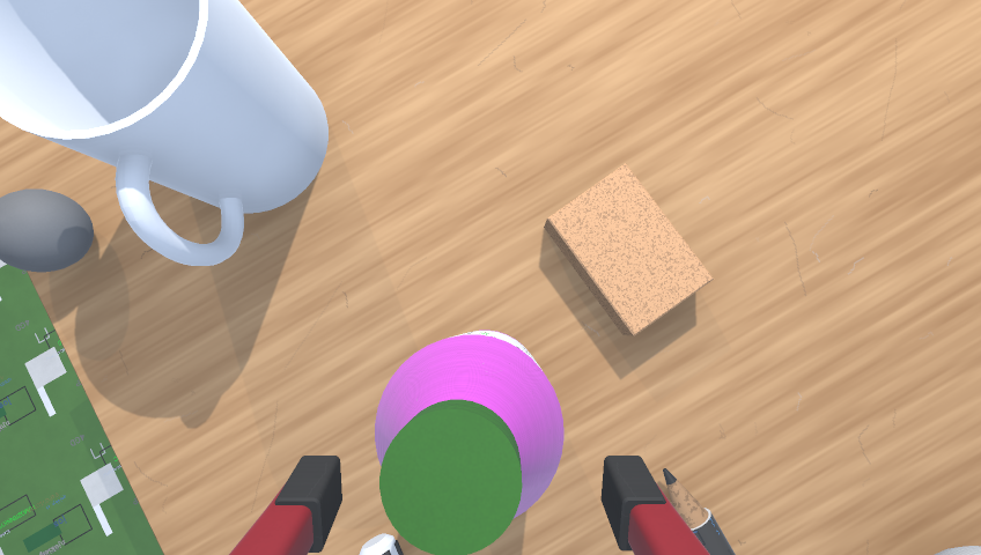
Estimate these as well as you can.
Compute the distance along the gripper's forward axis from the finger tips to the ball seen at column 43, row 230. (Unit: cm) 13.2 centimetres
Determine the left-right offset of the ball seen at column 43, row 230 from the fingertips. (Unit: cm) Left: 21.0 centimetres
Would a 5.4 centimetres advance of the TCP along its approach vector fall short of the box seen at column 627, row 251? Yes
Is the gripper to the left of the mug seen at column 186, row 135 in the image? No
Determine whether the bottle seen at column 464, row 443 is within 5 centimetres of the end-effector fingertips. Yes
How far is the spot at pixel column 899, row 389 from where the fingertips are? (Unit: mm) 249 millimetres
